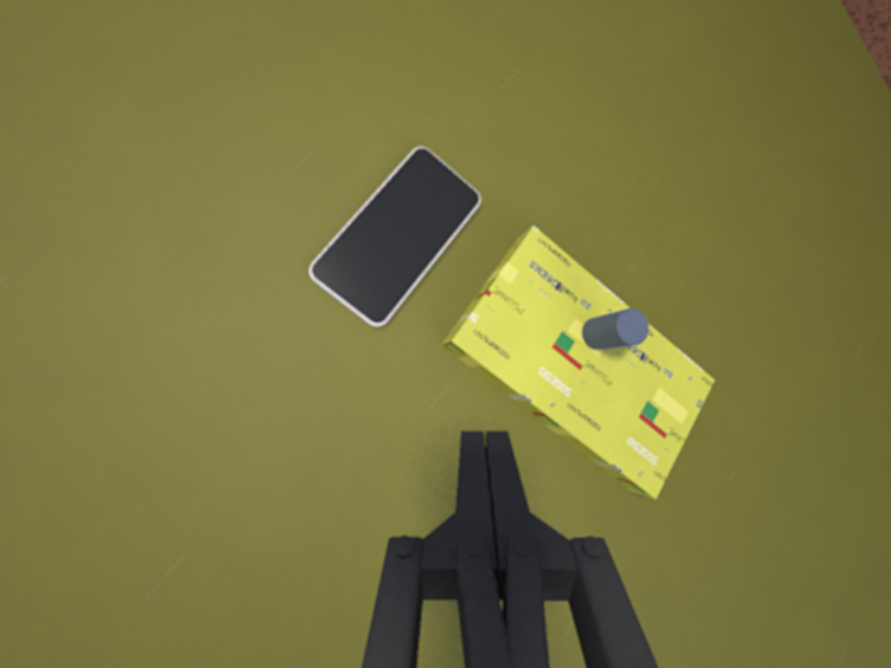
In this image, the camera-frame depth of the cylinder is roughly 0.287 meters.
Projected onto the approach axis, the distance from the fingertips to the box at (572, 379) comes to 0.170 meters.
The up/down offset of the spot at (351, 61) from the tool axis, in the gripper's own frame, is 0.119 meters up.
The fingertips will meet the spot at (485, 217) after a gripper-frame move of 0.020 meters right, 0.003 meters up and 0.266 meters forward.
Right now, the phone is 0.232 meters from the gripper tips.
